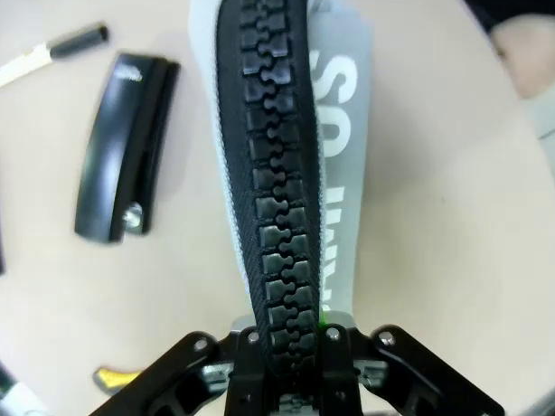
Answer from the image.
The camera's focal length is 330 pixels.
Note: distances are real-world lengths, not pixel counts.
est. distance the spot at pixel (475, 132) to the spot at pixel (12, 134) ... 36.2 centimetres.
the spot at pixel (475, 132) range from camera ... 19.3 centimetres.
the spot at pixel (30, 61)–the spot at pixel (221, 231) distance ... 21.6 centimetres.
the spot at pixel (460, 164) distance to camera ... 19.9 centimetres.
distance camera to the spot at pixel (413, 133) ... 19.7 centimetres.
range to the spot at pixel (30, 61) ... 19.7 centimetres.
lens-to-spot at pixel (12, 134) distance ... 21.2 centimetres.
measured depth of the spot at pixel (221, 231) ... 22.0 centimetres.
